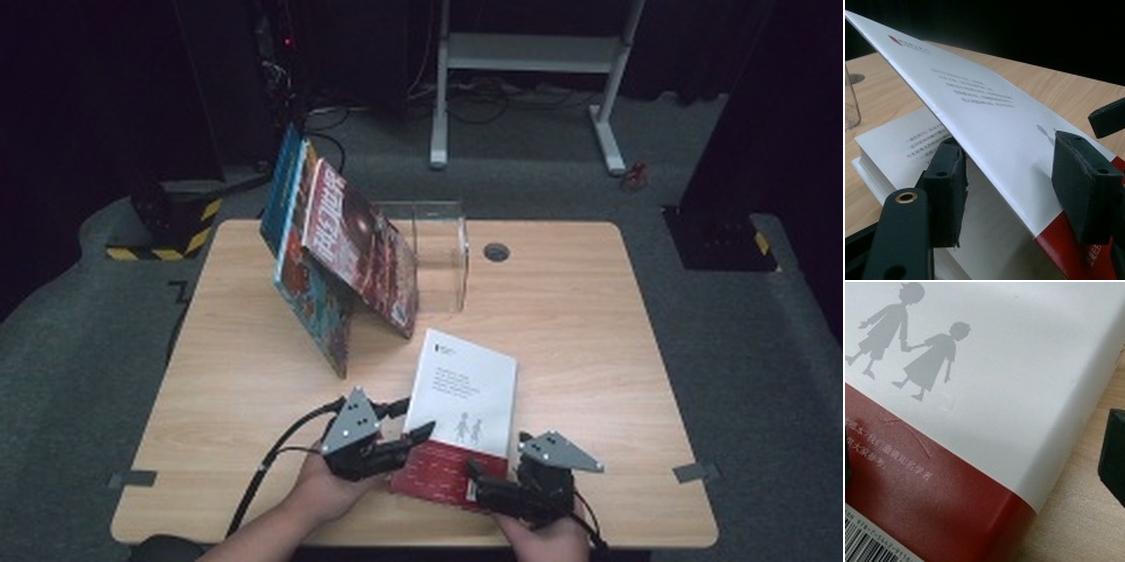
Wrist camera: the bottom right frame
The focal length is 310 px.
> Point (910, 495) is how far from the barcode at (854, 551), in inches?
Approx. 0.9 in
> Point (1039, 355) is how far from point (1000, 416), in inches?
Approx. 1.1 in
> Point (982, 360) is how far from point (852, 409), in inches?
Approx. 1.9 in
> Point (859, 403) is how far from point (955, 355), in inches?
Approx. 1.5 in
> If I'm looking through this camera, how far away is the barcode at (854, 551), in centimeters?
Approx. 8.8 cm
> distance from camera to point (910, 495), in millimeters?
Approx. 95 mm
